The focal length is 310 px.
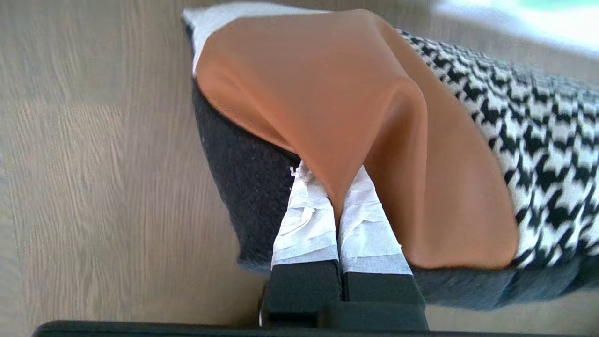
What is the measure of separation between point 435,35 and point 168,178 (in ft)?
1.983

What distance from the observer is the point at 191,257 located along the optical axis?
1.712 ft

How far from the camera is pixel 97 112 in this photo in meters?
0.414

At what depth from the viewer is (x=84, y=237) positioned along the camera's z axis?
44.3 centimetres

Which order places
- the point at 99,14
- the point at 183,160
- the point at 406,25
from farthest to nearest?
the point at 406,25 → the point at 183,160 → the point at 99,14

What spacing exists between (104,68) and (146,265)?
0.994 feet

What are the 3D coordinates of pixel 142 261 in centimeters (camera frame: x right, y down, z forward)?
(-25.3, 14.1, 48.7)

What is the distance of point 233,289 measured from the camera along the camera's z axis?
570 mm

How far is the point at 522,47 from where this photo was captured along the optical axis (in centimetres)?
70.5

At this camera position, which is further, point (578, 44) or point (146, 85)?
point (578, 44)

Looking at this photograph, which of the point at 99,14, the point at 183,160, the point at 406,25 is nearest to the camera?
the point at 99,14

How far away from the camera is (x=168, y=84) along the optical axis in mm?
443

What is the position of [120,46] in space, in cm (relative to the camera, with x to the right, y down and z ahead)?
(-24.0, -17.1, 40.7)

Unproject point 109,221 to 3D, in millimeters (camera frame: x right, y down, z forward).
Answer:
(-284, 72, 453)

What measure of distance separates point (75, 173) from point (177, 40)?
0.234 meters

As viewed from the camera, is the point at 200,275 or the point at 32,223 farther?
the point at 200,275

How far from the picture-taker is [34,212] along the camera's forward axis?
1.346 ft

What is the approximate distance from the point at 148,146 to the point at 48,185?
0.441ft

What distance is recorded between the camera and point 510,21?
592 millimetres

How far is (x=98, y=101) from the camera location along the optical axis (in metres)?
0.411

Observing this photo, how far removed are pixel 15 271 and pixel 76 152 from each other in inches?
7.24
